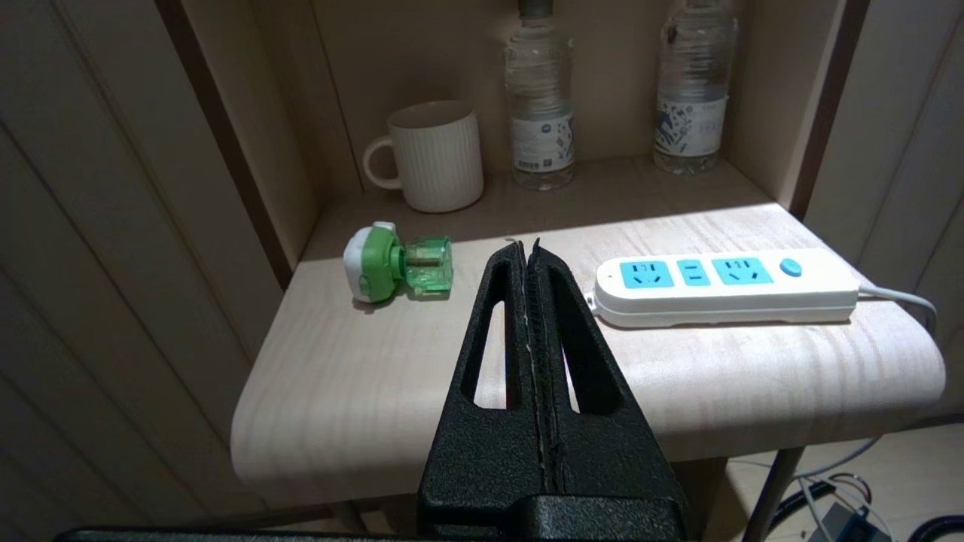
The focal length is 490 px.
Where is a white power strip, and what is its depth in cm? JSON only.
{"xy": [727, 286], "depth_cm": 33.6}
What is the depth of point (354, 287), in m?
0.393
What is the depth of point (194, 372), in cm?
71.6
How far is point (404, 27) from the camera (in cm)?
46.3
